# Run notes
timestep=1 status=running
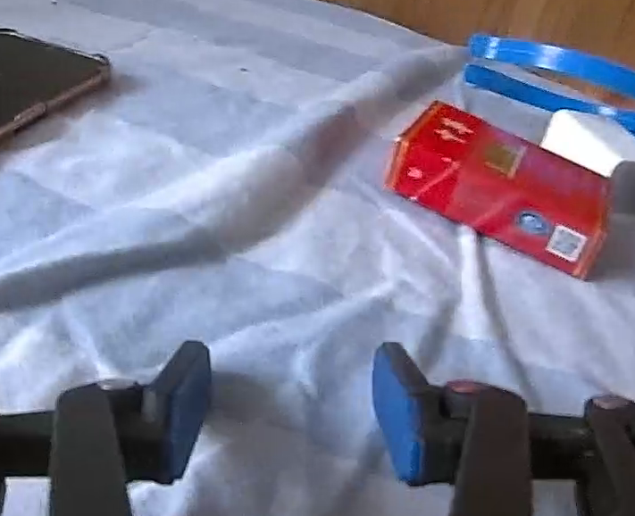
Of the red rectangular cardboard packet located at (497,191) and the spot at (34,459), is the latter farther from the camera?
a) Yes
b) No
b)
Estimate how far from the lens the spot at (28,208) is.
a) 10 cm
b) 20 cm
b)
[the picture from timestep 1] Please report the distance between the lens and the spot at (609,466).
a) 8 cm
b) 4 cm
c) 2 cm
a)
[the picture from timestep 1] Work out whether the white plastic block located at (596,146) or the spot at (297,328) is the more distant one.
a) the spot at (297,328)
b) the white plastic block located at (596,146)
b)
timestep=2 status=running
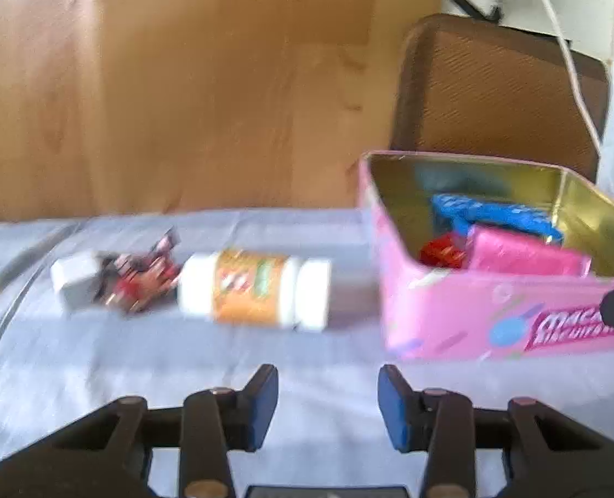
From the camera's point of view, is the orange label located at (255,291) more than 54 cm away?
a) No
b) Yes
a)
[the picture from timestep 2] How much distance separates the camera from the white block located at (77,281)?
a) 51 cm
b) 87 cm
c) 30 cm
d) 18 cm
c)
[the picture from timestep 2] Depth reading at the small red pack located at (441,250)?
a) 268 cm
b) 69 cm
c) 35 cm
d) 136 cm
c)
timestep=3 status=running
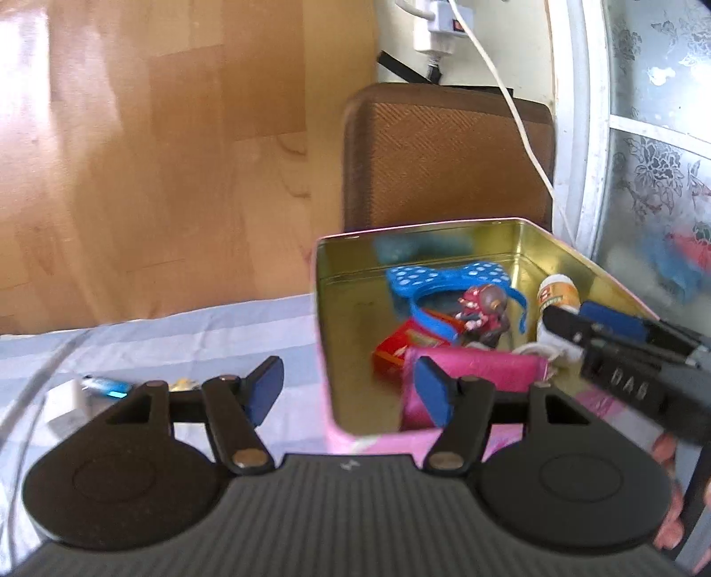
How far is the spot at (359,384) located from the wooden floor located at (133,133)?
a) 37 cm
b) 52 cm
a)
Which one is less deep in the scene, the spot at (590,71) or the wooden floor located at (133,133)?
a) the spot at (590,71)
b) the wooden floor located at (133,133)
b)
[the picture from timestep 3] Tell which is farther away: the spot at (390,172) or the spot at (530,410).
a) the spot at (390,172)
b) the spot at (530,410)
a)
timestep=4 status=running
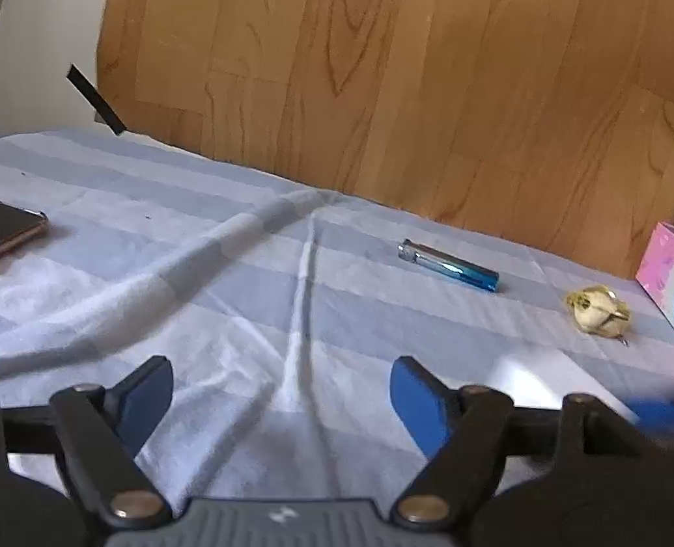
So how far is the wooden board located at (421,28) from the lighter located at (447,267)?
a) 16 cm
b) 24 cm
b)
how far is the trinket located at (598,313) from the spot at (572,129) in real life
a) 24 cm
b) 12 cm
a)
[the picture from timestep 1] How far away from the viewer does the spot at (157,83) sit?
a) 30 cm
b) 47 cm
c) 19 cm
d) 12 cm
a)
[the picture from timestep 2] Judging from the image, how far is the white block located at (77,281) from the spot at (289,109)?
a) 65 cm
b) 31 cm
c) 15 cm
b)
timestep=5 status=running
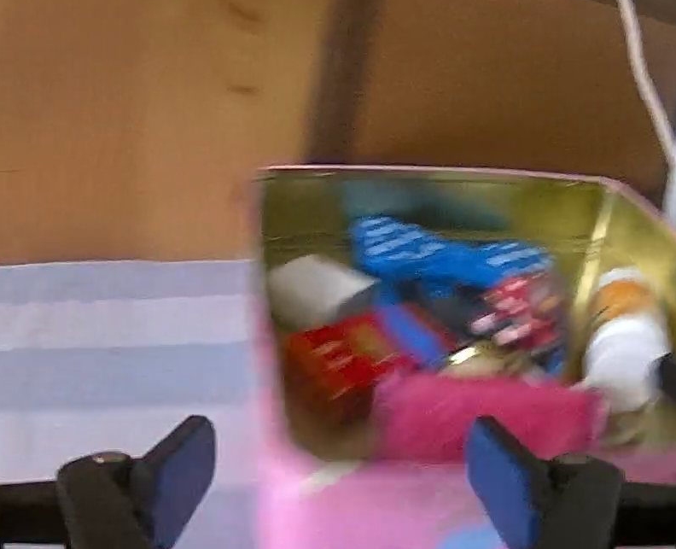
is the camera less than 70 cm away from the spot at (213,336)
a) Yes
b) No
a)
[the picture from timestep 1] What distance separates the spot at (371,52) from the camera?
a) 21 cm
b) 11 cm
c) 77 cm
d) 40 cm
d)
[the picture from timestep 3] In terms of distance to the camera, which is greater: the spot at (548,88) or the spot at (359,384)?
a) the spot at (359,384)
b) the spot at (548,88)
b)
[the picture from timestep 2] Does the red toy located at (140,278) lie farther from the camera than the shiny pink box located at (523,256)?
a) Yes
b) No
a)
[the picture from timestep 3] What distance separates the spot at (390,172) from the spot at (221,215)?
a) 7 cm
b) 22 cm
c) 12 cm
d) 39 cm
b)
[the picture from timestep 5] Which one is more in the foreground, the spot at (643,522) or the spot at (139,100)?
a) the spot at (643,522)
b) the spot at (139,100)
a)
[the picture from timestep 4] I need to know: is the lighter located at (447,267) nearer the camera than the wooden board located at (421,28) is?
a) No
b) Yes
b)
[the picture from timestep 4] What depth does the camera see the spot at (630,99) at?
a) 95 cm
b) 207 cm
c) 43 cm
c)
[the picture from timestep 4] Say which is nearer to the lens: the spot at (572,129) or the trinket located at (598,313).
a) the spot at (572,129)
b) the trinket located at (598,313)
b)
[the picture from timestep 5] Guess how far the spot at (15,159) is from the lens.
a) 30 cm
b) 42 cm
b)
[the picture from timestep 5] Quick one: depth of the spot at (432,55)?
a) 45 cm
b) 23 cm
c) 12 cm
a)
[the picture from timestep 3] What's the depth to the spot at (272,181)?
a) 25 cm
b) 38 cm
b)
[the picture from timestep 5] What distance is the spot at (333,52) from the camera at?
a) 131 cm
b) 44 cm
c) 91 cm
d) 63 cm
b)
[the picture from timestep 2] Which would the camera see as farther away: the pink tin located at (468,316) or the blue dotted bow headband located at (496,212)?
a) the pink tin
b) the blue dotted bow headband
b)
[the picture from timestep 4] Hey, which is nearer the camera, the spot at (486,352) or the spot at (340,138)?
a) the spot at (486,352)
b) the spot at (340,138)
a)
